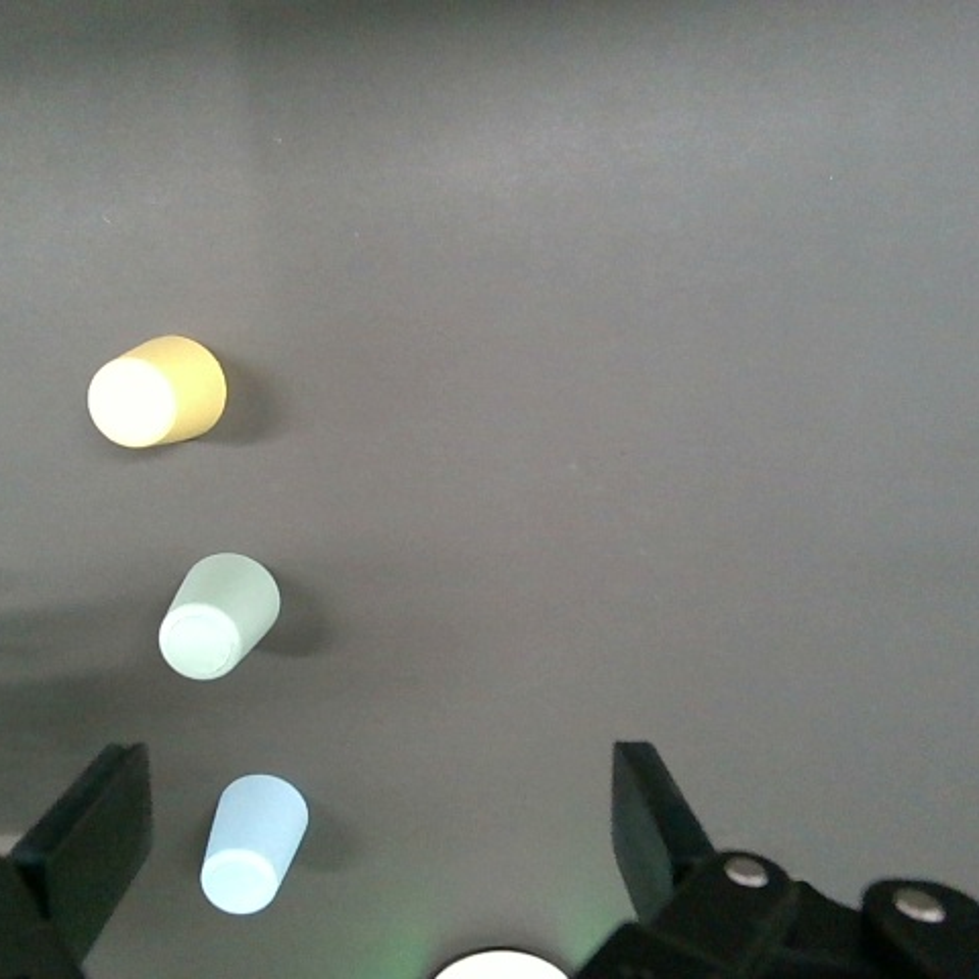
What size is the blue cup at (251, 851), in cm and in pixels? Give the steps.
Actual size: about 10.7 cm
Edge pixels: (233, 915), (273, 776)
Size in pixels = sqrt((273 - 233)^2 + (915 - 776)^2) = 145 px
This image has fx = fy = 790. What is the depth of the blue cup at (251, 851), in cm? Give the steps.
Depth = focal length * actual size / size in pixels = 790 * 10.7 / 145 = 58.3 cm
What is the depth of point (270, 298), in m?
0.56
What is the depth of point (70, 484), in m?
0.59
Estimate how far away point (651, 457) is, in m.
0.58
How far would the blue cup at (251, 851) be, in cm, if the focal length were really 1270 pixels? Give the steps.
Depth = focal length * actual size / size in pixels = 1270 * 10.7 / 145 = 93.7 cm
